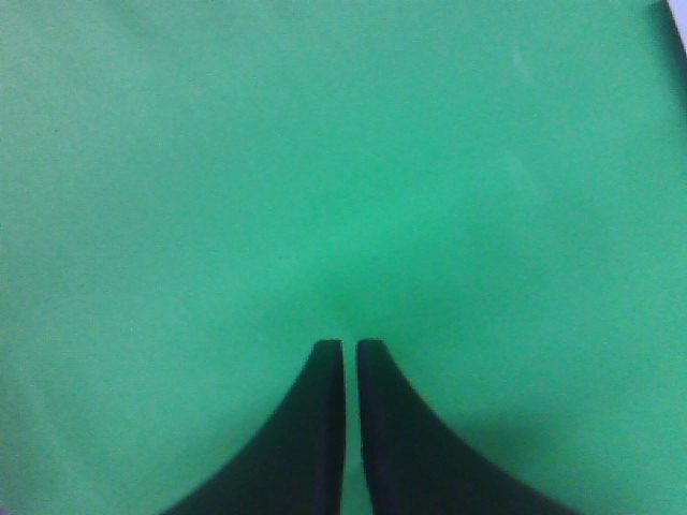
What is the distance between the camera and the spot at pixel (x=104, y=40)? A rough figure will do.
20 centimeters
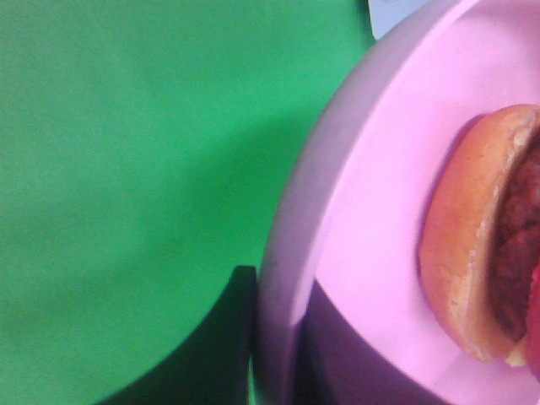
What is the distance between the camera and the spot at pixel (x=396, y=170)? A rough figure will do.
14 centimeters
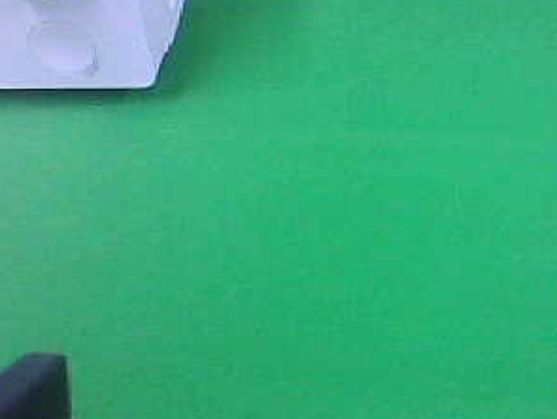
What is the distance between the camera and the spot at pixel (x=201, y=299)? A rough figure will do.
45 centimeters
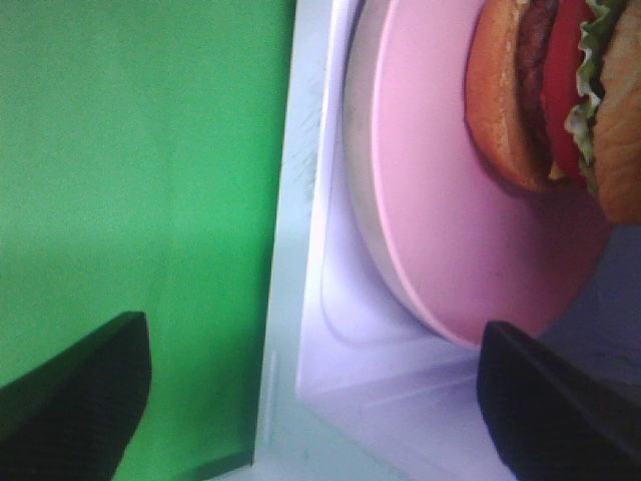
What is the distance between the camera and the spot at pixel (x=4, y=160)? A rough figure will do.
18 centimeters
